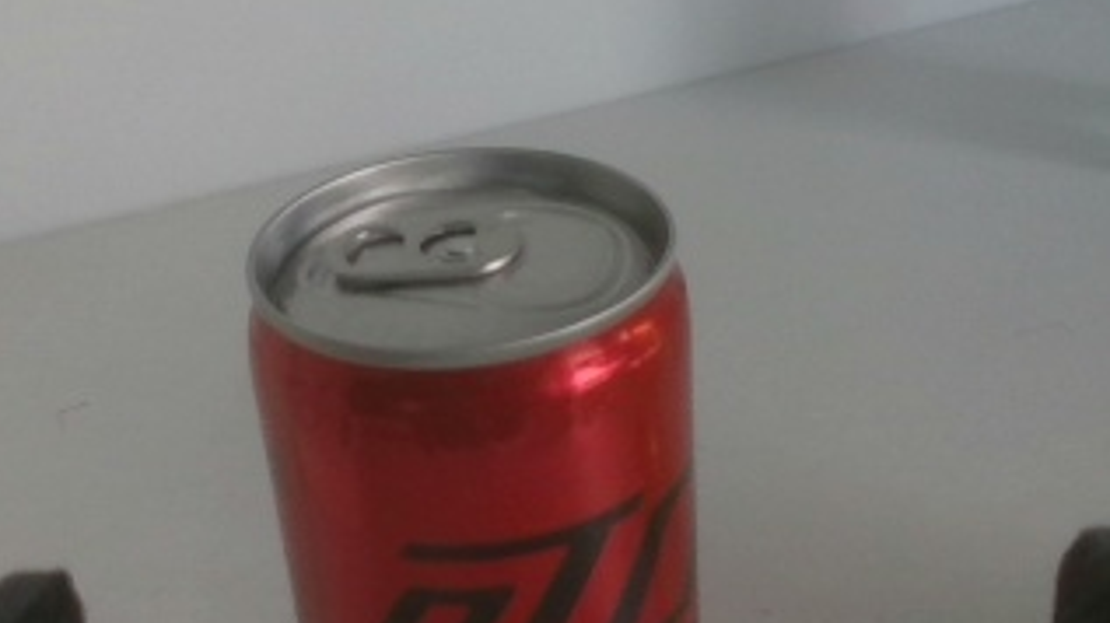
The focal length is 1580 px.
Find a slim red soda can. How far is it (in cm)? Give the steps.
Pixel: (467, 274)
Edge pixels: (282, 528), (691, 516)
Size in the image = √((691 - 282)² + (528 - 516)²) = 409 px
Actual size ≈ 5.4 cm
Distance = focal length × actual size / size in the image = 1580 × 5.4 / 409 = 20.9 cm
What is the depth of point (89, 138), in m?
0.542
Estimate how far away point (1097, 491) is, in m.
0.383
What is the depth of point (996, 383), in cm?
42.7
